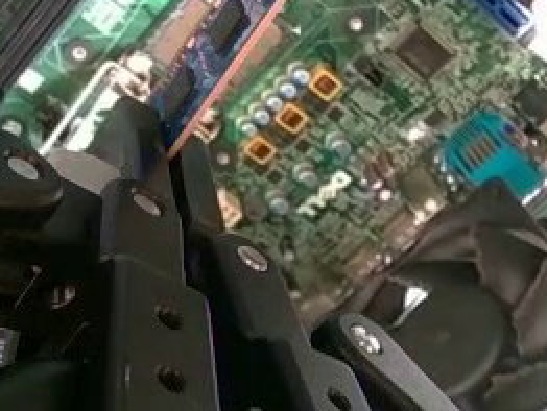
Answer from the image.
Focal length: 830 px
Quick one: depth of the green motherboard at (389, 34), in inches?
13.0
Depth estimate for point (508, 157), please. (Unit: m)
0.338
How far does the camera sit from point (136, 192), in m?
0.122
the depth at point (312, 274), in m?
0.387
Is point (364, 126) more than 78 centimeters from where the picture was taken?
no
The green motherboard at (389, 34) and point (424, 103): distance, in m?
0.036
